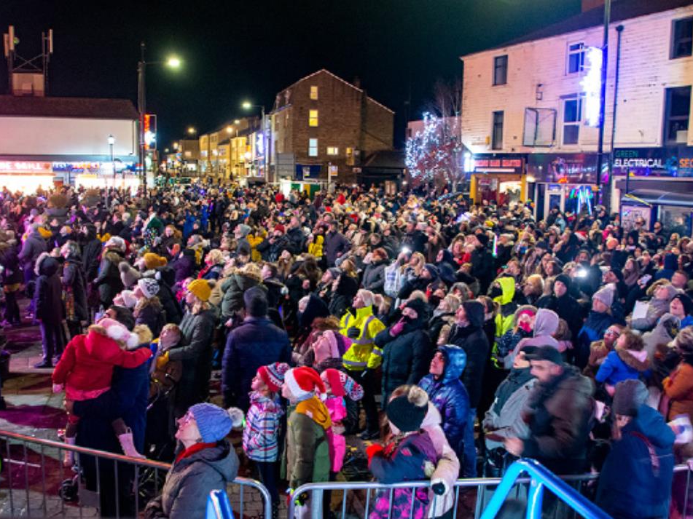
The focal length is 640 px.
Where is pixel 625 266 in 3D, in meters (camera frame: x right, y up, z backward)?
(4.74, -0.11, -10.95)

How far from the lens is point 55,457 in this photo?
6.46 m

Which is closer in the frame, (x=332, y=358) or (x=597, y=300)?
(x=332, y=358)

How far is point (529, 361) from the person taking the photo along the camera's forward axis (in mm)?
4671

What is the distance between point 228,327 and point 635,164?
2116 centimetres

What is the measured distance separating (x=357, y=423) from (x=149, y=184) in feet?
146

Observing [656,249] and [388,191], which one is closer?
[656,249]

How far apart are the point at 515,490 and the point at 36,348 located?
28.2ft

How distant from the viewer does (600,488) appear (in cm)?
389

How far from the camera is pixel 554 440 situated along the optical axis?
166 inches

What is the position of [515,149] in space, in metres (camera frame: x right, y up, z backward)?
(7.60, 4.95, -28.96)

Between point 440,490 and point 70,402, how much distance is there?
10.9ft

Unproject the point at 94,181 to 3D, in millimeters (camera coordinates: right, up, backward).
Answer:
(-17346, 5365, -44354)

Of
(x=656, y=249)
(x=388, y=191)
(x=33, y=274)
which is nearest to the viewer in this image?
(x=33, y=274)

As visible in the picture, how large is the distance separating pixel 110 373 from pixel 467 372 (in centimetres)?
333

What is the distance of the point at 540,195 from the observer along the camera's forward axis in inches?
1122

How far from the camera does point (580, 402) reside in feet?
13.9

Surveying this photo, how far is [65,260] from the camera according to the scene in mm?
10362

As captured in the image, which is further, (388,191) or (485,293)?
(388,191)

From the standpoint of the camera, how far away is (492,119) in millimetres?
30105

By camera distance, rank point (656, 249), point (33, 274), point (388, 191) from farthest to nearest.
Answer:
point (388, 191)
point (656, 249)
point (33, 274)

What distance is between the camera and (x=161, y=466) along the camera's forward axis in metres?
4.16

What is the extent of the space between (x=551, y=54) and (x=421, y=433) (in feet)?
86.1
